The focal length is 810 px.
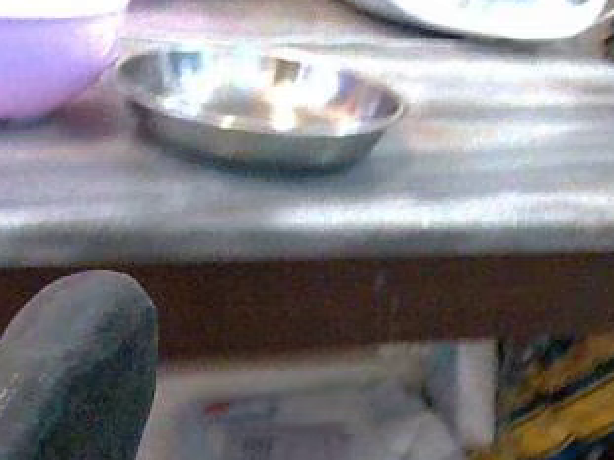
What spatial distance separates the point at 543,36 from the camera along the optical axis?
804 millimetres

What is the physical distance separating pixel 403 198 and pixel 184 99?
0.478ft

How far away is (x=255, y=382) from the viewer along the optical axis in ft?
3.248

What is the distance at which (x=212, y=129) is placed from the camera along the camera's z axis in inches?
15.26

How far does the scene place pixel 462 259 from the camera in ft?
1.358

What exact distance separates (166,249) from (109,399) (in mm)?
273

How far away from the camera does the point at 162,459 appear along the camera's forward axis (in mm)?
967

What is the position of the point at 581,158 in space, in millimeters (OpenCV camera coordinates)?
(178, -46, 511)

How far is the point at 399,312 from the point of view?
42.6cm

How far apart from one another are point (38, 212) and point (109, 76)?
0.571 feet

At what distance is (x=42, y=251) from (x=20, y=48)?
100 mm

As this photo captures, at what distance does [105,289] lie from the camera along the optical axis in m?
0.092

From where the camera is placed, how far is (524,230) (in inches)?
15.88

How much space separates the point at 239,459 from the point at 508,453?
1.190 ft

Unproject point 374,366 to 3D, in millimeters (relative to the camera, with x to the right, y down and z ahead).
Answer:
(88, 178, 1037)

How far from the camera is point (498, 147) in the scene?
514 millimetres

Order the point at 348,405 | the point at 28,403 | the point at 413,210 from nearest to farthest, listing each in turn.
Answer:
the point at 28,403 < the point at 413,210 < the point at 348,405

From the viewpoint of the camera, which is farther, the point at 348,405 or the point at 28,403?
the point at 348,405

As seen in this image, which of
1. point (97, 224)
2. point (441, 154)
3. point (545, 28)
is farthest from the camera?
point (545, 28)

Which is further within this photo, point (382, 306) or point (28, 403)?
point (382, 306)

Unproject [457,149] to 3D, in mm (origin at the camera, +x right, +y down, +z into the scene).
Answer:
(94, -50, 498)

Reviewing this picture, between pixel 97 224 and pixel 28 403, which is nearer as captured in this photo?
pixel 28 403

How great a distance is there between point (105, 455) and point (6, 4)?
444 millimetres
